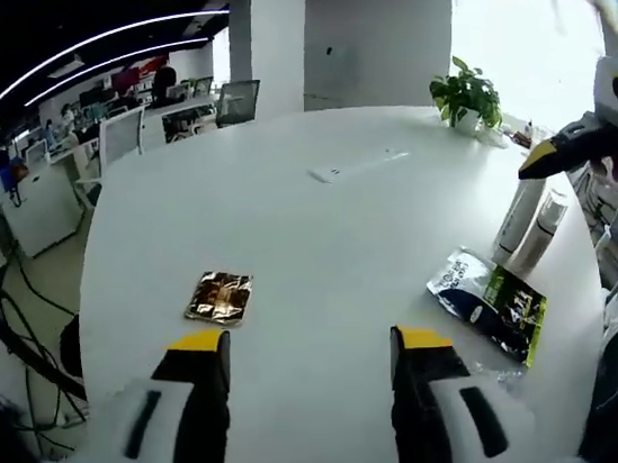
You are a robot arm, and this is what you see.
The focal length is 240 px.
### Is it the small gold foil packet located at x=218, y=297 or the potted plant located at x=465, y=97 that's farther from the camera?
The potted plant.

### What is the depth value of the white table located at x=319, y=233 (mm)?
306 millimetres.

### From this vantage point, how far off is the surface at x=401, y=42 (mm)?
1889 millimetres.

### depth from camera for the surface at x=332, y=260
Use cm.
26.8 centimetres.

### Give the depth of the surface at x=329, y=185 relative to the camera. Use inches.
16.0 inches.

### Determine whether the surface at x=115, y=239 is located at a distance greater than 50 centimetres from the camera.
No.

